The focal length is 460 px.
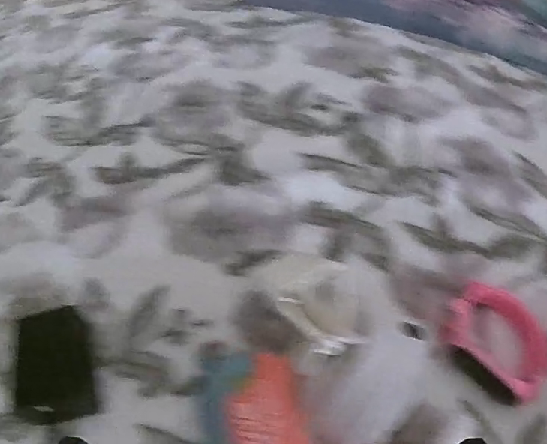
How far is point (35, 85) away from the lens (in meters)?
0.374

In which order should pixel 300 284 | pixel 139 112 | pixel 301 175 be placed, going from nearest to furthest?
1. pixel 300 284
2. pixel 301 175
3. pixel 139 112

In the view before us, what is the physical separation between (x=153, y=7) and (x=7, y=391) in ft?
1.282

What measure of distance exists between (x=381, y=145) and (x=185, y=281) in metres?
0.155

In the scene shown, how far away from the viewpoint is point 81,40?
1.351 feet

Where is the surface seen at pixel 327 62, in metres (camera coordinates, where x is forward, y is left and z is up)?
(0.357, -0.043, 0.131)

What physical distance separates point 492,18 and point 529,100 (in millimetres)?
82

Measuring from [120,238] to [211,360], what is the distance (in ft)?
0.303

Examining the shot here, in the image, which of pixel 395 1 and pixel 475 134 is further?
pixel 395 1

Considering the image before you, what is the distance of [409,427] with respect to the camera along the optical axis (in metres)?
0.196

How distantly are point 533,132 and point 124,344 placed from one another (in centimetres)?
32.1

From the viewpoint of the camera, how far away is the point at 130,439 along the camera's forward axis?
0.197 m

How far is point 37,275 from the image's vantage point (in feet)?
0.827

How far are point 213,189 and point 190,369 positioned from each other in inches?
4.46

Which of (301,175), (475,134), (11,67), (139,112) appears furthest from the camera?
(11,67)

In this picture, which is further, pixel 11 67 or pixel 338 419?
pixel 11 67

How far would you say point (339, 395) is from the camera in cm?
20.7

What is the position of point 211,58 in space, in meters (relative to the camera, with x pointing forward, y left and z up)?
(0.368, 0.051, 0.138)

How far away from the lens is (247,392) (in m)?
0.190

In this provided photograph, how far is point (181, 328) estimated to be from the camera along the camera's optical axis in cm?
23.1

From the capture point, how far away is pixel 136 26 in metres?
0.413

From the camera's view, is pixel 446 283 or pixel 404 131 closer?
pixel 446 283

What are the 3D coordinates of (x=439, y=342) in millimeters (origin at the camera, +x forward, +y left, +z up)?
(220, -86, -59)
